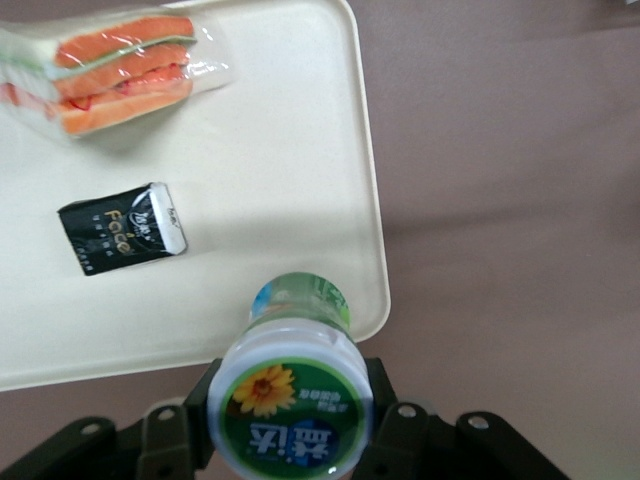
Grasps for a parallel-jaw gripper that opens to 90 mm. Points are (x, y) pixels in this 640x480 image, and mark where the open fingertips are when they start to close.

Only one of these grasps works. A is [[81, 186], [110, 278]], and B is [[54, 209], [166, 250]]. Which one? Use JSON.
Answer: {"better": "A", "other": "finger_hits_object"}

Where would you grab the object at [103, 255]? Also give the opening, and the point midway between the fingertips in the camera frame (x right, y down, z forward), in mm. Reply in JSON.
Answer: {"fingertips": [[119, 177], [133, 275]], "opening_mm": 78, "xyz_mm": [-152, -10, 294]}

